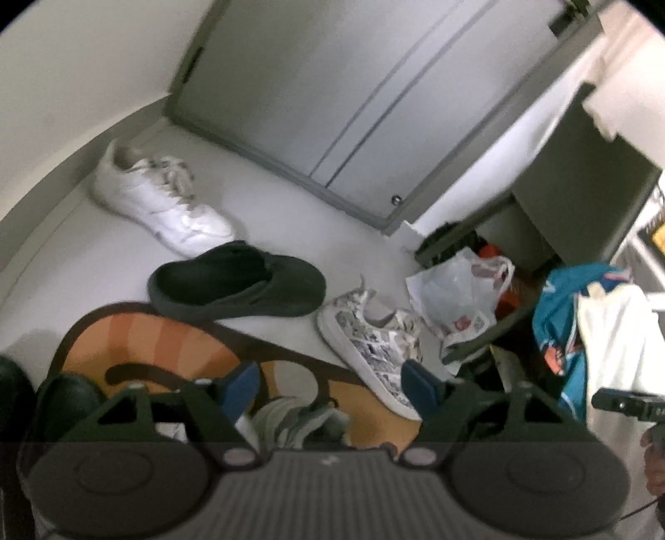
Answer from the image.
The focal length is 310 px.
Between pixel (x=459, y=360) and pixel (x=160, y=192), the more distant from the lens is pixel (x=459, y=360).
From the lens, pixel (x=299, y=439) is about 27.3 centimeters away.
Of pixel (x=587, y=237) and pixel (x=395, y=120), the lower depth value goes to pixel (x=587, y=237).
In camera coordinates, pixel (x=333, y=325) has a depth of 50.0 centimeters.
